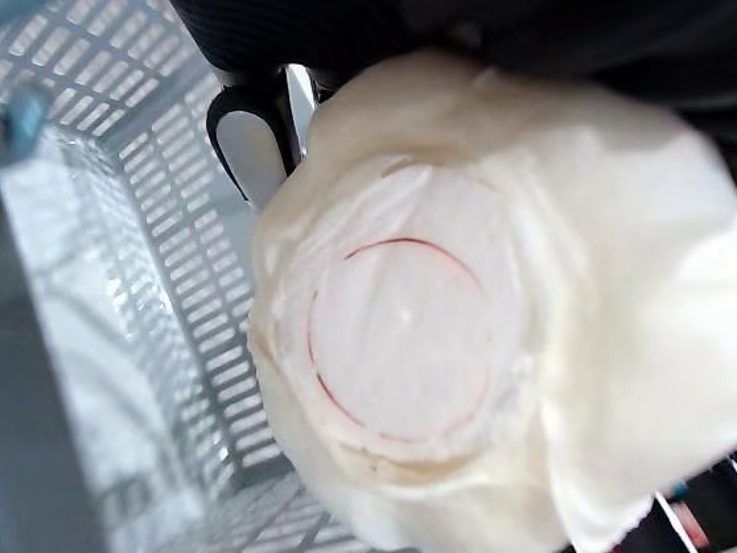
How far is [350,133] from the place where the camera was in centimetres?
6.7

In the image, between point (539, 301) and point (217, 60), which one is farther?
point (217, 60)

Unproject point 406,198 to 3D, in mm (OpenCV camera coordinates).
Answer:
(6, -12, 61)

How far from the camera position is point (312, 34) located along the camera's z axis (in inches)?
2.81

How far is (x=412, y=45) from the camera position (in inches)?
2.72

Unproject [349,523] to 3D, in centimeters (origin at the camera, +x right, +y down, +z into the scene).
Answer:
(-0.3, 4.4, 7.0)

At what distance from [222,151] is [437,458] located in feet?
0.279

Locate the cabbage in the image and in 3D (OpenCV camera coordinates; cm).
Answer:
(488,318), at (1.8, 0.6, 5.9)

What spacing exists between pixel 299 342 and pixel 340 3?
54 millimetres

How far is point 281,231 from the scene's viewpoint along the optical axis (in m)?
0.070

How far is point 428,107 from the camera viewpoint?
63 millimetres

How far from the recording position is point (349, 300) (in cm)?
6.3

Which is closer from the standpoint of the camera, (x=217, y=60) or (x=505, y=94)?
(x=505, y=94)

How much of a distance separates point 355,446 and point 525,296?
0.117 feet

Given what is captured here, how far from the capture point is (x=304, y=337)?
67 mm

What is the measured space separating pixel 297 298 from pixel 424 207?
1.00 inches

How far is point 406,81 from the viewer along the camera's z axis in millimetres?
66
